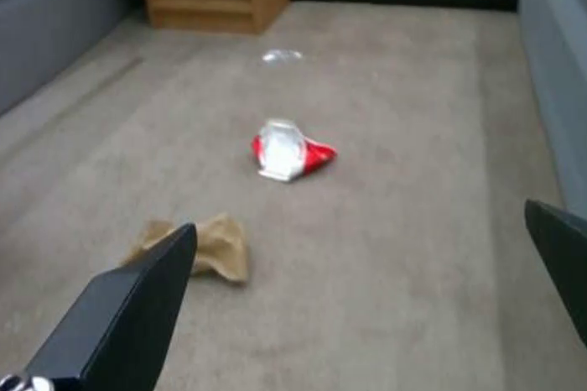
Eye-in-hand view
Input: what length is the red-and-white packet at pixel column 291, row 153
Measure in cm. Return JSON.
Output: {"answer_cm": 12.5}
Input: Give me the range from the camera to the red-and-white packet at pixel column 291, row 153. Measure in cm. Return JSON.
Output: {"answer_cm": 76.6}
